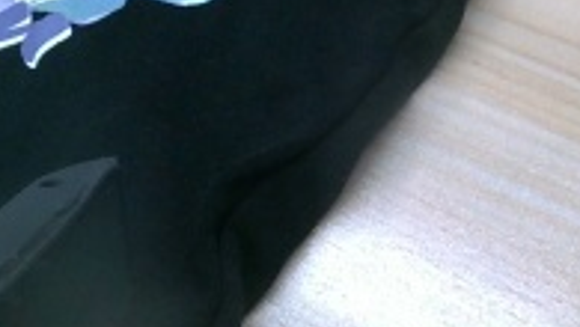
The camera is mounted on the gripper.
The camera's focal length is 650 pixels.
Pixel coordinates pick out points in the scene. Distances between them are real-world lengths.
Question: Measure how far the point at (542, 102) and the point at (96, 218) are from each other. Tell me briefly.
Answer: Just about 7.9 cm.

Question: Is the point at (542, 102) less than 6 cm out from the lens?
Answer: no

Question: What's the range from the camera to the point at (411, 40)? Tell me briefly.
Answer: Depth: 11.8 cm.

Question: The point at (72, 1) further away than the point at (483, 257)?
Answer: yes

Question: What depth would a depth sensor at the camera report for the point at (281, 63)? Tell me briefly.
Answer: About 11.7 cm from the camera.

